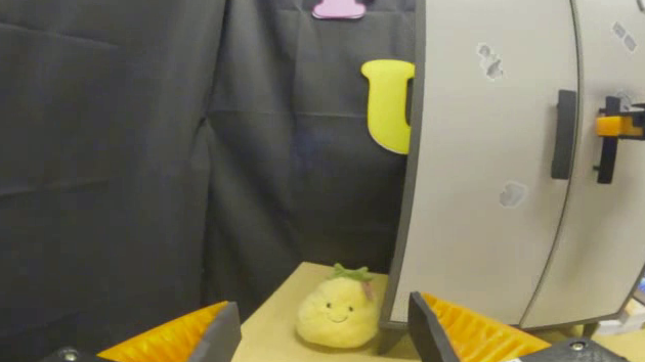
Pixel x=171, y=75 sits 77.8 cm from the camera.
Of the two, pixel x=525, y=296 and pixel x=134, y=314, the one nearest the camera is pixel x=525, y=296.
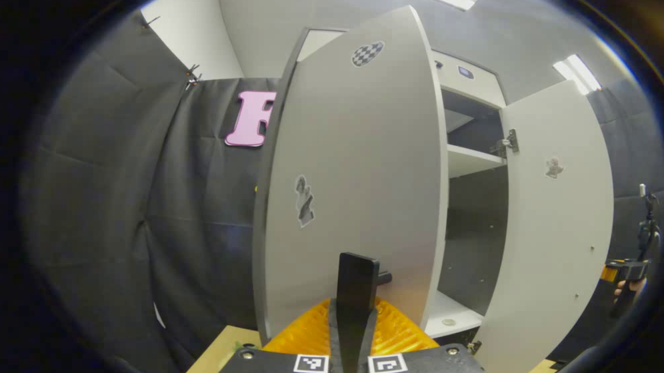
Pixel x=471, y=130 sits 24.8 cm from the camera.
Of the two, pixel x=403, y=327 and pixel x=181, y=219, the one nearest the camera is pixel x=403, y=327.
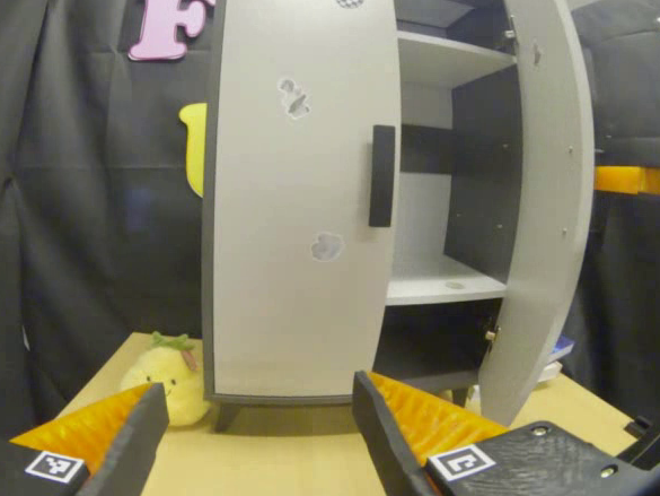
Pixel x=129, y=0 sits 68.2 cm from the camera.
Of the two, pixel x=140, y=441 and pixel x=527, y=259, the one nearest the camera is pixel x=140, y=441.
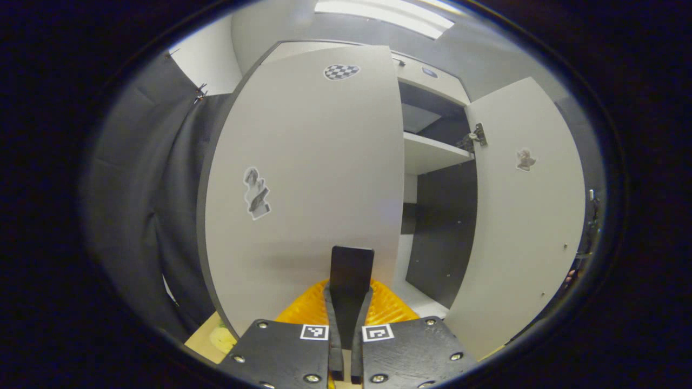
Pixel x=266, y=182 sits 16.5 cm from the camera.
